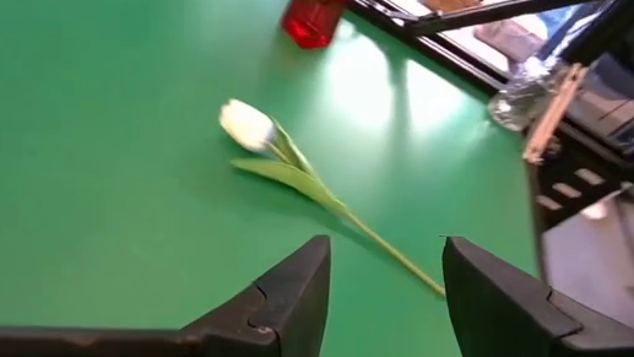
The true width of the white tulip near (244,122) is 3 cm.
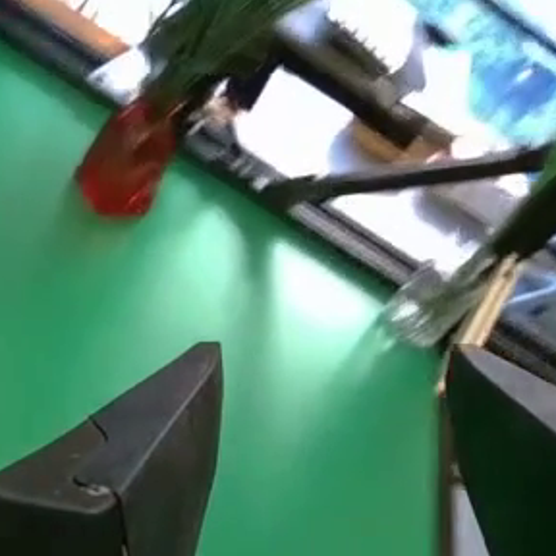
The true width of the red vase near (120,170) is 6 cm.
